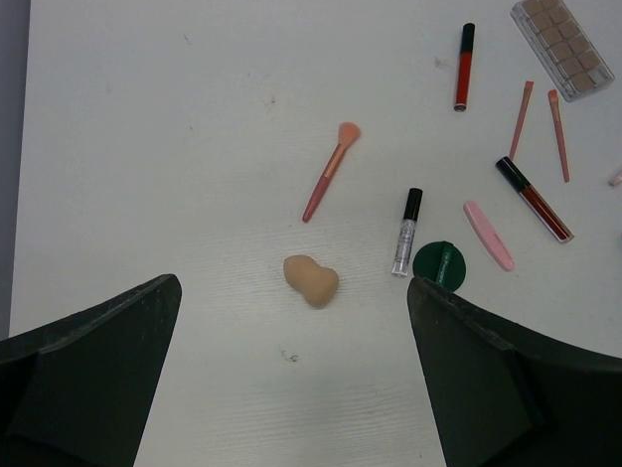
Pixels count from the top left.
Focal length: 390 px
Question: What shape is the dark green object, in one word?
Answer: Round

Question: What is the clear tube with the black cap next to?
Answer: The clear tube is next to a round, dark green object.

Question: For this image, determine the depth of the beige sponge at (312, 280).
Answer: 35.3 centimeters

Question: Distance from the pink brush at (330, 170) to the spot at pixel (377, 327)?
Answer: 16.3 centimeters

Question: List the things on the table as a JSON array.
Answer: ["beige sponge", "large pink makeup brush", "two thin pink brushes", "red tube with black cap", "dark red tube with black cap", "clear tube with black cap", "round dark green object", "flat pink oblong object", "palette of brown squares", "small pink object at the right edge"]

